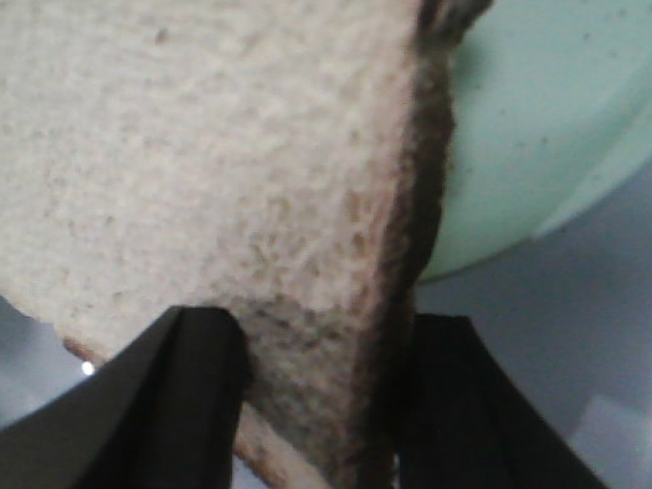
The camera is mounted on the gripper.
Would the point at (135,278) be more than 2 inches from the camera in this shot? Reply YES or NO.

YES

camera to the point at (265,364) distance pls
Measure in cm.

~10.9 centimeters

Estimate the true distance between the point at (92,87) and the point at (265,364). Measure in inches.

~2.3 inches

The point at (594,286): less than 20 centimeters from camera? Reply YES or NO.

YES

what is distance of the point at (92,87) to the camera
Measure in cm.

~10.7 centimeters

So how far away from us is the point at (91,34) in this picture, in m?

~0.102 meters

